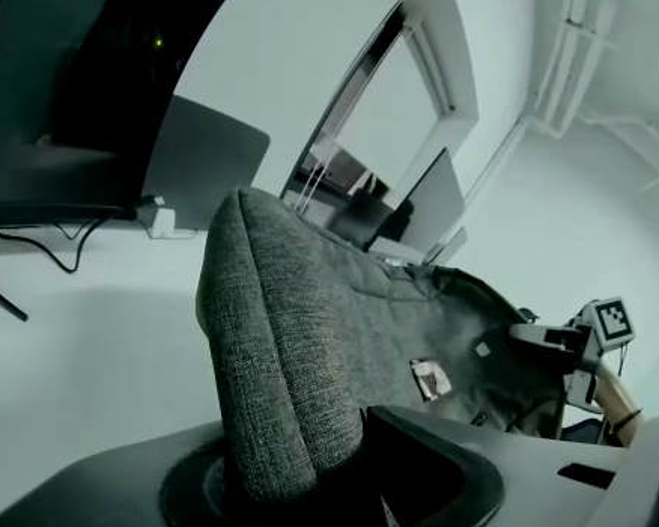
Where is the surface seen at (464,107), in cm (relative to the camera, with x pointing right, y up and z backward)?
(77.0, 92.6, -111.5)

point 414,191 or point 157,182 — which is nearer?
point 157,182

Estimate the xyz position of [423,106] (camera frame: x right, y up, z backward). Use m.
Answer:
(0.494, 0.850, -1.075)

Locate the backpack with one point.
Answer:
[291, 318]

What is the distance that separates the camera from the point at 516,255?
194.5cm

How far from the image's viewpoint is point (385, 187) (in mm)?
1408

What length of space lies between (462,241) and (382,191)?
0.93 metres

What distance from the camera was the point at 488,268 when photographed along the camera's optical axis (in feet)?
6.92

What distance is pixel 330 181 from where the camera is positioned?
1.13 m

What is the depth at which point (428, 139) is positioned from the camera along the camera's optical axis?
1292mm

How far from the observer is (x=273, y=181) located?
750mm

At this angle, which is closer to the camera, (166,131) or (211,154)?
(166,131)

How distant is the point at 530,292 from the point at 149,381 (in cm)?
276.6

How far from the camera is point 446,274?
1.054 feet

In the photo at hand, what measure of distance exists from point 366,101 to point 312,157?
313mm

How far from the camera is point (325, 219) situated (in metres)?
1.28

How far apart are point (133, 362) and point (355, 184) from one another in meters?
1.34

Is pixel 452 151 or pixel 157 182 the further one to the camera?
pixel 452 151
